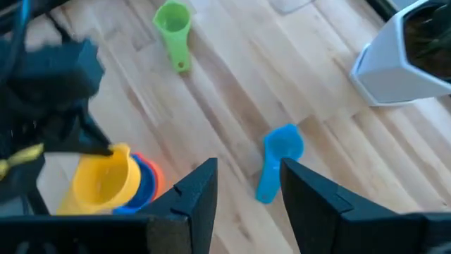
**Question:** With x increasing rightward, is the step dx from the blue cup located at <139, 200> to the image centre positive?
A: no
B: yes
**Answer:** B

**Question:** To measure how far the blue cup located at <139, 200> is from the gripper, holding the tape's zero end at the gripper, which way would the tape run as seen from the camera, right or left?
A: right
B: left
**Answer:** B

